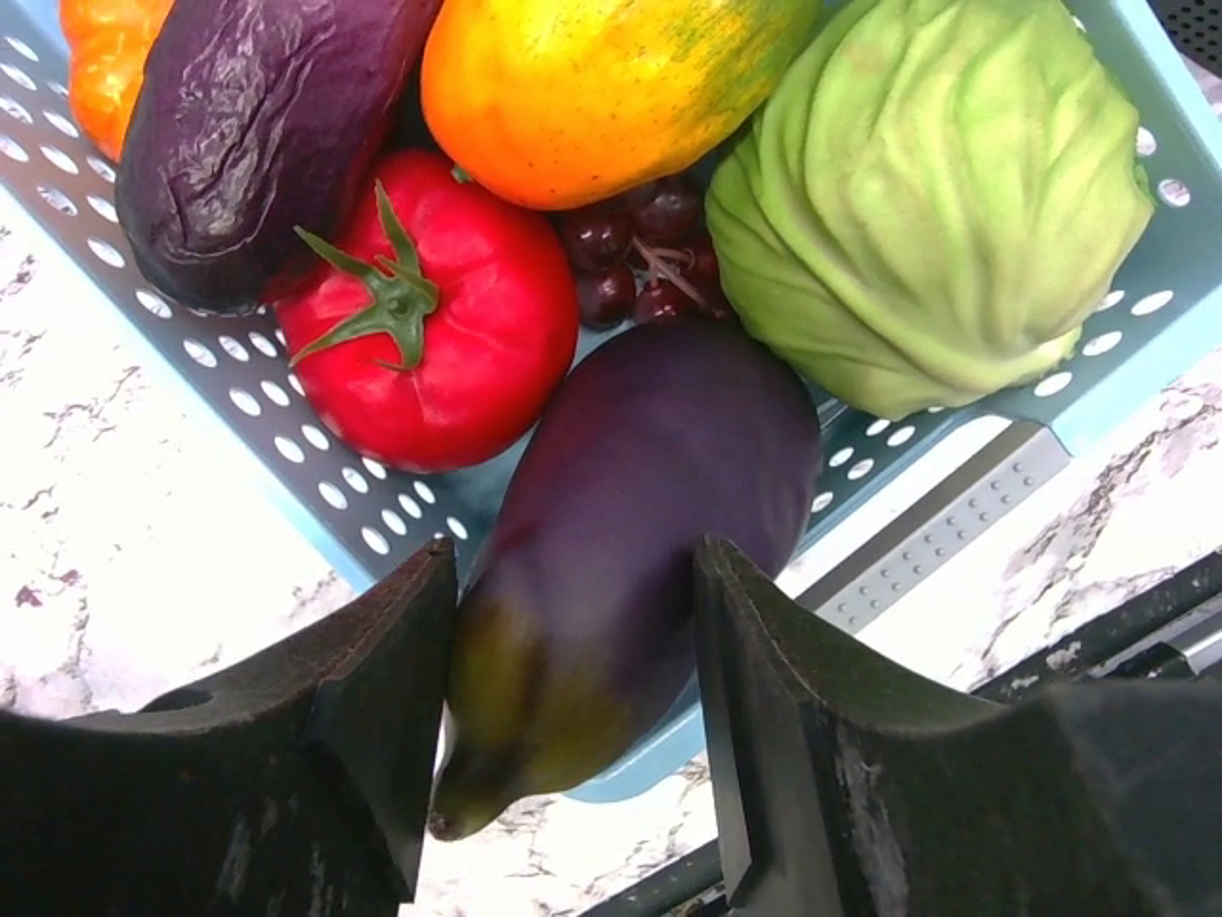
Q1. Does the width of the dark purple toy eggplant at x=676, y=438 exceed 20 millimetres? Yes or no?
A1. Yes

Q2. Figure out whether the red toy tomato at x=430, y=339 or the green toy cabbage at x=930, y=201 is nearer the camera.
A2. green toy cabbage

